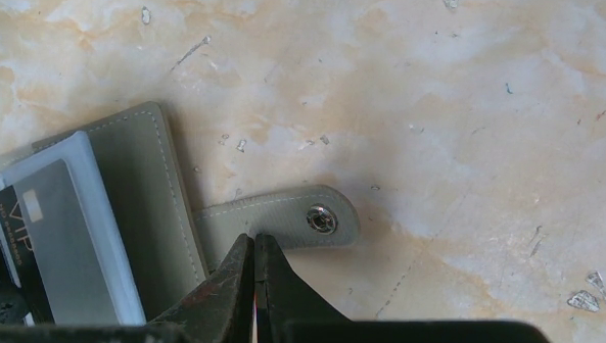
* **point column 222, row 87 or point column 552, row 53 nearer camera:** point column 552, row 53
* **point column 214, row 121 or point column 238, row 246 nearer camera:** point column 238, row 246
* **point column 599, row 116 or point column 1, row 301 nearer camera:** point column 599, row 116
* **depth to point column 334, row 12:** 14.1 cm
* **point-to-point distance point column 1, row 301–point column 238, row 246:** 10.1 cm
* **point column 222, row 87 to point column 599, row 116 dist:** 11.3 cm
